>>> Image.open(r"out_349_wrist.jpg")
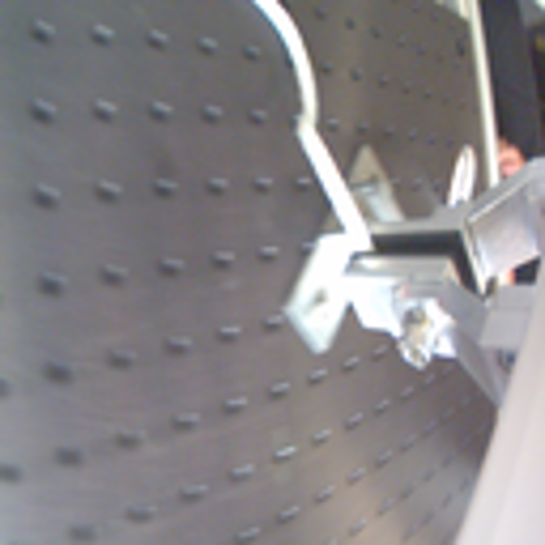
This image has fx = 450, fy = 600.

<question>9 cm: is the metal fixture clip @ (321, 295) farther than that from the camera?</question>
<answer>yes</answer>
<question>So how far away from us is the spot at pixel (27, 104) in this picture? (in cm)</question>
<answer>The spot at pixel (27, 104) lies at roughly 14.6 cm from the camera.</answer>
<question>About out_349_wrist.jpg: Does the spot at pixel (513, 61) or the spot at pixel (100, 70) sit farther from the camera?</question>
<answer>When the spot at pixel (513, 61) and the spot at pixel (100, 70) are compared by camera distance, the farther is the spot at pixel (513, 61).</answer>
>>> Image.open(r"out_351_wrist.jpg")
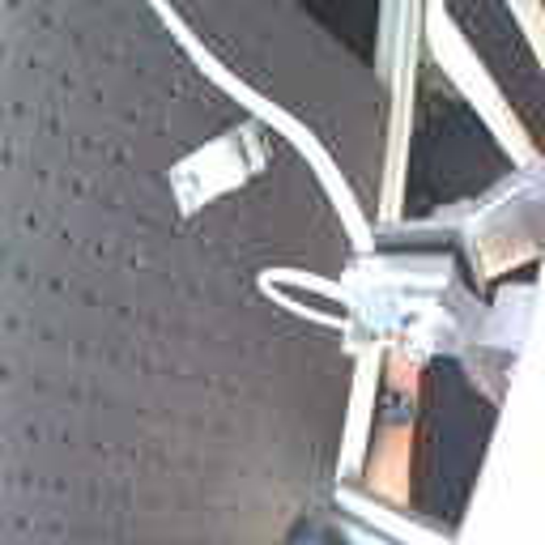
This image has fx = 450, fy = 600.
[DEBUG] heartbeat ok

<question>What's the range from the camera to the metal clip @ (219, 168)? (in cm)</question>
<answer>The distance from the camera to the metal clip @ (219, 168) is 32.0 cm.</answer>
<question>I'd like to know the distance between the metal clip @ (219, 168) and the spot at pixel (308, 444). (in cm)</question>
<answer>The distance of the metal clip @ (219, 168) from the spot at pixel (308, 444) is about 20.2 cm.</answer>
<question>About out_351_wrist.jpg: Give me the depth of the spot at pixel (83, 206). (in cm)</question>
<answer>The camera is separated from the spot at pixel (83, 206) by 27.2 cm.</answer>
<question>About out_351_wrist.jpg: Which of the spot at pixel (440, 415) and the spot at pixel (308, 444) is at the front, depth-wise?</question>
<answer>Comparing the spot at pixel (440, 415) with the spot at pixel (308, 444), the nearer to the camera is the spot at pixel (308, 444).</answer>
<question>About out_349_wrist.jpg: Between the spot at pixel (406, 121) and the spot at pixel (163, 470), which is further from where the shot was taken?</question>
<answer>Comparing how far the spot at pixel (163, 470) and the spot at pixel (406, 121) are from the camera, the farther is the spot at pixel (406, 121).</answer>
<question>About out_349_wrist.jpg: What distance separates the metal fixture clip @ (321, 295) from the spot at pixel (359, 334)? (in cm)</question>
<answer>From the metal fixture clip @ (321, 295) to the spot at pixel (359, 334) it is 3.7 cm.</answer>
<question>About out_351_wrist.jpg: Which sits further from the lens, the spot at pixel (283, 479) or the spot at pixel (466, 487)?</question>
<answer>Of the spot at pixel (466, 487) and the spot at pixel (283, 479), the camera is farther from the spot at pixel (466, 487).</answer>
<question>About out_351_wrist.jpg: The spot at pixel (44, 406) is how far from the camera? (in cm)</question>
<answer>The z-distance from the camera to the spot at pixel (44, 406) is 25.8 cm.</answer>
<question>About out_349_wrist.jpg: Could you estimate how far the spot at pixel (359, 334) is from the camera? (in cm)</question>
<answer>The spot at pixel (359, 334) sits 24.2 cm from the camera.</answer>
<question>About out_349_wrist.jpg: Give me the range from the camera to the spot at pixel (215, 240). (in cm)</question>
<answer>The spot at pixel (215, 240) appears at a camera distance of 19.1 cm.</answer>
